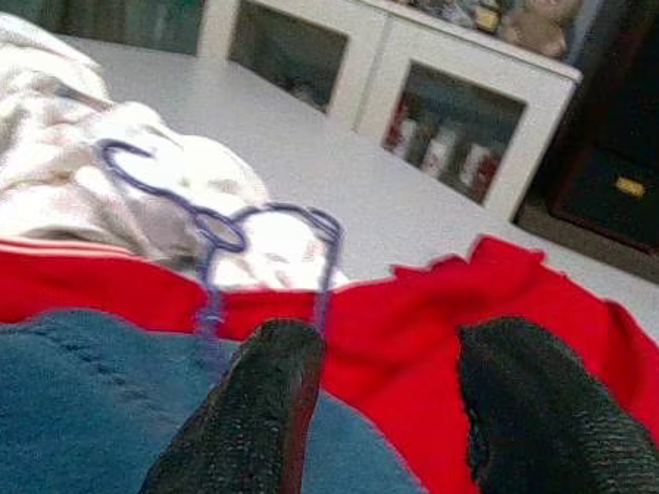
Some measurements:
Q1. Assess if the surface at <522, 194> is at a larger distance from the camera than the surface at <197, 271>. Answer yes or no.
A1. Yes.

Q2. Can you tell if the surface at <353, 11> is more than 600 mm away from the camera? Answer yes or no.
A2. Yes.

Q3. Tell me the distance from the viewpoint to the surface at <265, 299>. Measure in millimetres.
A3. 396

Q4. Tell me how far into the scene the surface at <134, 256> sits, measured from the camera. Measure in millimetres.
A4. 372

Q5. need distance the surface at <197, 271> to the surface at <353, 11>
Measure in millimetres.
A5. 950

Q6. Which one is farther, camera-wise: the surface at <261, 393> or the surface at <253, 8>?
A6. surface at <253, 8>

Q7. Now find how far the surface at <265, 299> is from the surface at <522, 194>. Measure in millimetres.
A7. 1005

